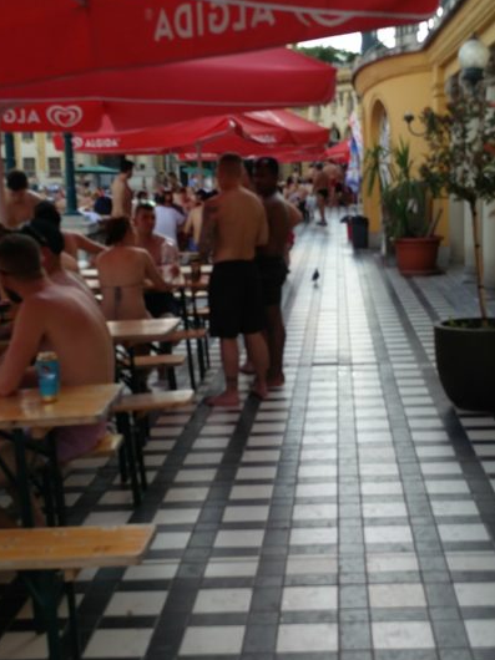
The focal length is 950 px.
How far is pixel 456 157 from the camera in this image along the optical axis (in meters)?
7.03

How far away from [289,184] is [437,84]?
2455cm

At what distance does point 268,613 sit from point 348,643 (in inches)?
16.8

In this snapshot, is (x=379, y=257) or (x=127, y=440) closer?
(x=127, y=440)

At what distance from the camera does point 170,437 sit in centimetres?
669

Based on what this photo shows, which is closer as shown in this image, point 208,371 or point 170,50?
point 170,50

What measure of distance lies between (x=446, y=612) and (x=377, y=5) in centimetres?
247

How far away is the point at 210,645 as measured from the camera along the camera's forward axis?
3.75m

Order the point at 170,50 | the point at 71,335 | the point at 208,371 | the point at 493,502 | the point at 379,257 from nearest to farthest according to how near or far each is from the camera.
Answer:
the point at 170,50, the point at 71,335, the point at 493,502, the point at 208,371, the point at 379,257

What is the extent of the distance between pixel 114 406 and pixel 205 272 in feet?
20.0

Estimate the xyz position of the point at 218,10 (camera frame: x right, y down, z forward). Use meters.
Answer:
(-0.09, -1.02, 3.02)

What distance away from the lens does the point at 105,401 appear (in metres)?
3.80

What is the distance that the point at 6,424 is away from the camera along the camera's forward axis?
3.57 meters

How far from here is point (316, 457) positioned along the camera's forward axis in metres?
6.06

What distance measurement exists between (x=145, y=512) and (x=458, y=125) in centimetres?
392

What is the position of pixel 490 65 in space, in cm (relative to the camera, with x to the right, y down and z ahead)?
(295, -321, 1124)

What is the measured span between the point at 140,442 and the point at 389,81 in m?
14.8

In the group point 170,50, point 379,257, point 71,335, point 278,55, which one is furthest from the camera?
point 379,257

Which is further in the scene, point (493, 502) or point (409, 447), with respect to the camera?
point (409, 447)

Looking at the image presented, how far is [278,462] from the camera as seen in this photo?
6.00 metres

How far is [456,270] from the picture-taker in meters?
16.0

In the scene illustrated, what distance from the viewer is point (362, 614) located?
12.8 feet

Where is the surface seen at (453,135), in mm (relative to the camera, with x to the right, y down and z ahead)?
(1643, -1559, 7436)
